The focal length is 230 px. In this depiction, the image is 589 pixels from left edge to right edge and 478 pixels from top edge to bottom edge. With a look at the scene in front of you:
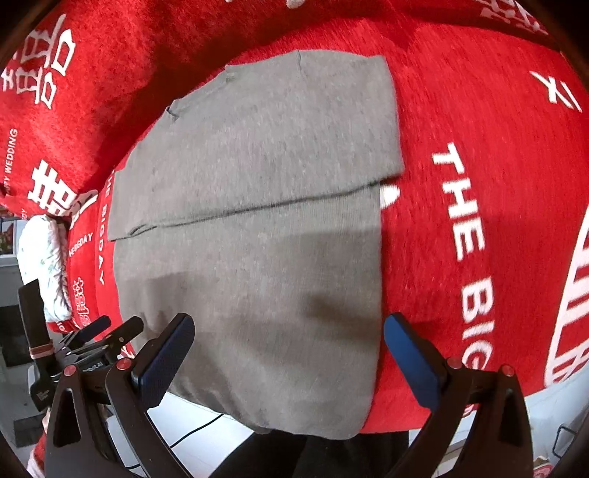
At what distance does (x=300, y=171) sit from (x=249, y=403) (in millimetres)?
248

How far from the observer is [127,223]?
31.2cm

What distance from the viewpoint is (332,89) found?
184 mm

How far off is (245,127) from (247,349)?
23.0cm

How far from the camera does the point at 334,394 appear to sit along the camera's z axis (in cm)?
17.0

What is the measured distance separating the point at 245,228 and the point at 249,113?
13.7 centimetres

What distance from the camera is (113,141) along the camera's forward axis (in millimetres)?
342

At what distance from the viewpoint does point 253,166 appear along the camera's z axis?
0.665 ft

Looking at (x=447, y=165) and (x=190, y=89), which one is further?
(x=190, y=89)

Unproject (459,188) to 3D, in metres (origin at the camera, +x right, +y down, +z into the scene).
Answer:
(0.149, -0.053, 0.152)

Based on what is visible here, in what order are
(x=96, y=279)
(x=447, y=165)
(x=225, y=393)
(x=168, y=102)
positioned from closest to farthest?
1. (x=447, y=165)
2. (x=225, y=393)
3. (x=168, y=102)
4. (x=96, y=279)

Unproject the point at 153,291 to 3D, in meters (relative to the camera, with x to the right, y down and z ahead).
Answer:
(-0.190, 0.058, 0.272)

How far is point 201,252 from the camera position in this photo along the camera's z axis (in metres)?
0.235

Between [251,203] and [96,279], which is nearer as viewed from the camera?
[251,203]

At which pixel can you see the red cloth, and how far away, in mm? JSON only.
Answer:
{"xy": [478, 183], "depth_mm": 144}

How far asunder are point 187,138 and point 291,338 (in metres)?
0.295

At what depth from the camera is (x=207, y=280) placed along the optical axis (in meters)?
0.227

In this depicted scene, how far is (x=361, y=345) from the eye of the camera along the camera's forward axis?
161mm
